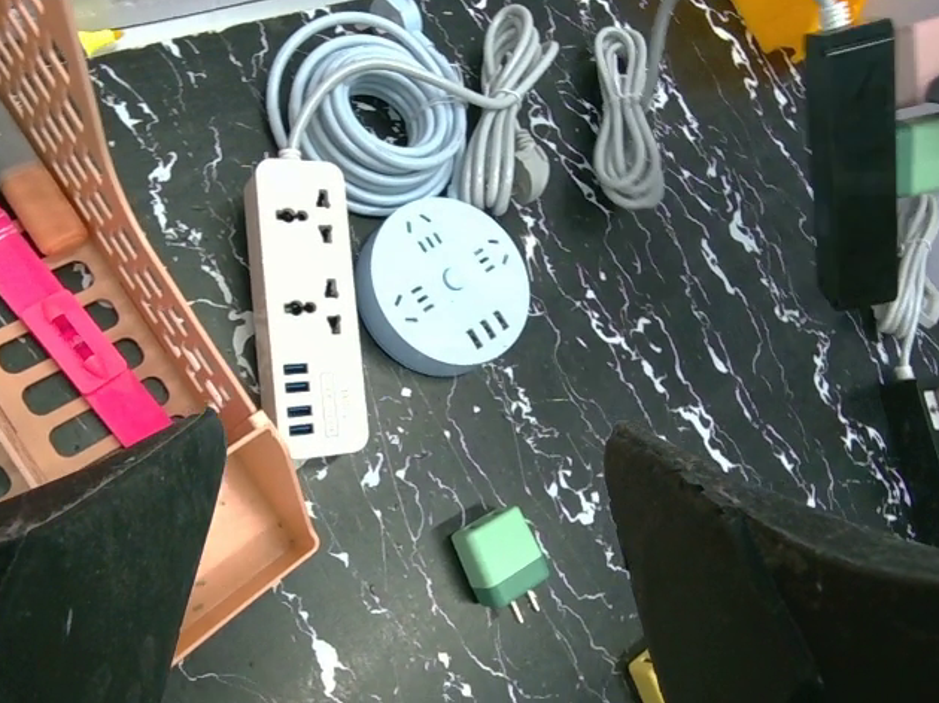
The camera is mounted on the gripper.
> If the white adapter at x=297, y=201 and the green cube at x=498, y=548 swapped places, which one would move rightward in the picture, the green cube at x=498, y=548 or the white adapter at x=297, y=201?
The white adapter
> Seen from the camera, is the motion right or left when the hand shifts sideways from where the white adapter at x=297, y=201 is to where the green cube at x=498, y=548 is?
Right
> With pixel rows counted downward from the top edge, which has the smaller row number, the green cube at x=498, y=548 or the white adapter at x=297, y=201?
The white adapter
